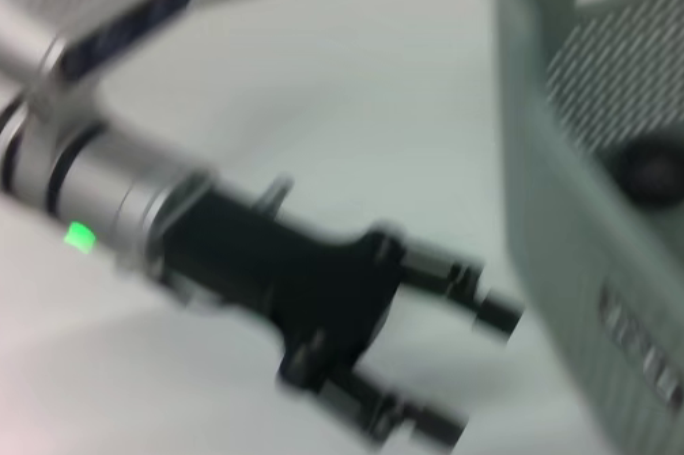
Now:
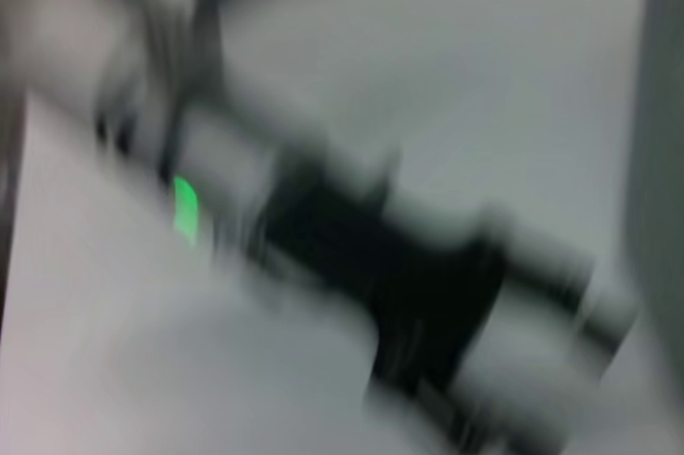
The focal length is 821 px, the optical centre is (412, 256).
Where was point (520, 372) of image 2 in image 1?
[426, 358]
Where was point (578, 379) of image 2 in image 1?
[479, 361]
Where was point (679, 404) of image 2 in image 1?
[567, 378]
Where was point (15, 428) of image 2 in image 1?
out of view
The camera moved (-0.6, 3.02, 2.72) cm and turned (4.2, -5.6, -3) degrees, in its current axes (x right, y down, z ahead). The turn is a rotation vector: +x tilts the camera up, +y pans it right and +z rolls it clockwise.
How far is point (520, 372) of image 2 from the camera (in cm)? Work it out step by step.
In image 1: (426, 358)
Lens distortion: small
With the camera's turn undone = (426, 358) rotated by (-4.2, 5.6, 3) degrees = (500, 423)
Parallax in y = 423 − 372 = 51 px
Pixels from centre = 423 − 256 = 167 px
Depth = (focal length × move down − pixels from centre × move ahead) ÷ parallax = (821 × 3.02 − 167 × 2.72) ÷ 51 = (2479.42 − 454.24) ÷ 51 = 2025.18 ÷ 51 = 39.7 cm
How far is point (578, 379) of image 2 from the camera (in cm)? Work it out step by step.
In image 1: (479, 361)
Lens distortion: small
With the camera's turn undone = (479, 361) rotated by (-4.2, 5.6, 3) degrees = (555, 430)
Parallax in y = 430 − 379 = 51 px
Pixels from centre = 430 − 256 = 174 px
Depth = (focal length × move down − pixels from centre × move ahead) ÷ parallax = (821 × 3.02 − 174 × 2.72) ÷ 51 = (2479.42 − 473.28) ÷ 51 = 2006.14 ÷ 51 = 39.3 cm
